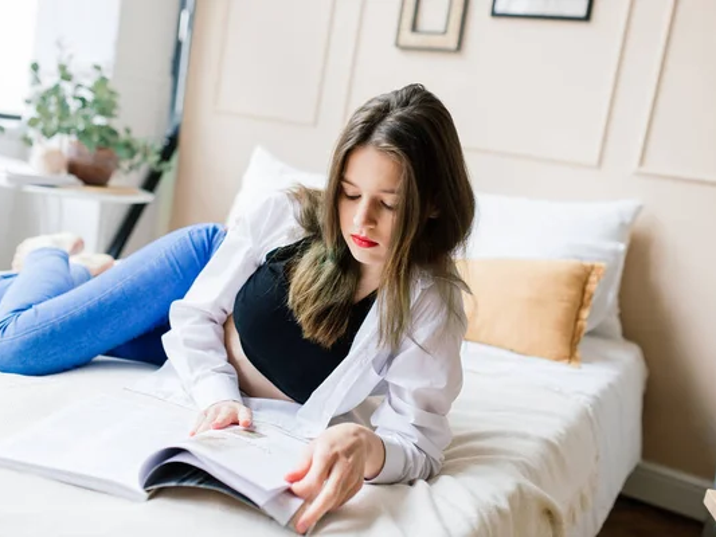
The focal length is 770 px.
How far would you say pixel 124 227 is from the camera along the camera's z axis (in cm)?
332

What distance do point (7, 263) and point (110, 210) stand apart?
452mm

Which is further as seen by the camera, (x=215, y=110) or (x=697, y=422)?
(x=215, y=110)

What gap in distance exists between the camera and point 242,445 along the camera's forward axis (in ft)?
3.55

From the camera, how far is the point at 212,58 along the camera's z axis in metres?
3.25

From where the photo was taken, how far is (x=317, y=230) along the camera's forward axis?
4.63 feet

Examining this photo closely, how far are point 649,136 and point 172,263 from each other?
1631 mm

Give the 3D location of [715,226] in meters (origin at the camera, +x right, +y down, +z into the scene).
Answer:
(1.09, -0.13, 2.36)

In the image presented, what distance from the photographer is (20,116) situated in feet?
10.0

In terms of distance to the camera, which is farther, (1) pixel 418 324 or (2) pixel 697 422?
(2) pixel 697 422

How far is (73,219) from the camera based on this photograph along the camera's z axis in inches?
125

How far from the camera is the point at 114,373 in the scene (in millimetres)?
1536

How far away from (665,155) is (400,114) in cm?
156

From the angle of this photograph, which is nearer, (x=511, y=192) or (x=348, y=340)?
(x=348, y=340)

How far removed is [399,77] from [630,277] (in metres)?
1.09

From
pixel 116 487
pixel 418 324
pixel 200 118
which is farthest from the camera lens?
pixel 200 118

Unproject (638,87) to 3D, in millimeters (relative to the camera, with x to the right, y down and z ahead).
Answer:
(891, -573, 2450)

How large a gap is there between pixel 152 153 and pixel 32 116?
466 mm

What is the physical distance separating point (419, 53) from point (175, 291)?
162 centimetres

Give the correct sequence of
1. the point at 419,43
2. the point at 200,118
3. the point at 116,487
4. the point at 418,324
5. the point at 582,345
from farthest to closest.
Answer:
the point at 200,118, the point at 419,43, the point at 582,345, the point at 418,324, the point at 116,487

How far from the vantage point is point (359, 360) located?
50.1 inches

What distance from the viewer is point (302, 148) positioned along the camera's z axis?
10.0ft

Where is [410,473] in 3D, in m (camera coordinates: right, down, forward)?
(0.08, 0.31, 1.18)
